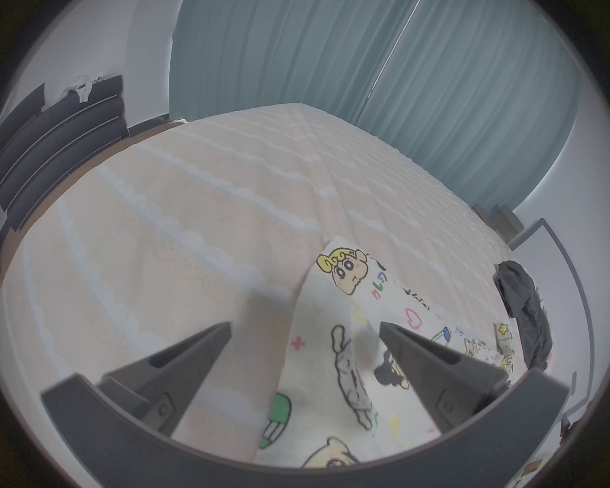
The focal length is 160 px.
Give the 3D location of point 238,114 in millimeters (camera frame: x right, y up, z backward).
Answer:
(-173, 342, -347)

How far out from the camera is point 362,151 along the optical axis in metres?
0.431

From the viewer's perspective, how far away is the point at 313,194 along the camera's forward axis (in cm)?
20.2

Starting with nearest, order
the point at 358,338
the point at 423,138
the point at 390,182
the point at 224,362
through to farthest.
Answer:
the point at 224,362, the point at 358,338, the point at 390,182, the point at 423,138

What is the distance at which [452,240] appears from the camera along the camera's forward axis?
0.977 feet

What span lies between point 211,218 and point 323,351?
0.458ft

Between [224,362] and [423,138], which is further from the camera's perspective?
[423,138]

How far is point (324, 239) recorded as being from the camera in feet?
0.531

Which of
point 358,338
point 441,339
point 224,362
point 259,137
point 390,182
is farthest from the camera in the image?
point 390,182

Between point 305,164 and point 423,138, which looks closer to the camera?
point 305,164

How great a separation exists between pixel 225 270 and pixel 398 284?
0.161 metres

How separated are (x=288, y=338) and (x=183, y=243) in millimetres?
108

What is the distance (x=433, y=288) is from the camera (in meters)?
0.178

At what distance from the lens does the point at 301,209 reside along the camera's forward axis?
7.01 inches

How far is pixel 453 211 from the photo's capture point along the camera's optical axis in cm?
47.4

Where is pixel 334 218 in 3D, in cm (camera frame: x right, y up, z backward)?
(3.5, 3.0, -18.6)

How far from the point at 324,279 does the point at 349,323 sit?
0.037 metres

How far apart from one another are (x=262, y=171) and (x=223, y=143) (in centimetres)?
10.3

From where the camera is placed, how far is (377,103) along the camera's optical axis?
77.9 centimetres

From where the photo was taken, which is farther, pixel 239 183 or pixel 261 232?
pixel 239 183

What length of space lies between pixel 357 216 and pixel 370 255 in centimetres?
6.0

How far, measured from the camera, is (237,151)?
0.220 metres

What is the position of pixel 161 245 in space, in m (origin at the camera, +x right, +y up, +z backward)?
(-0.115, -0.001, -0.107)
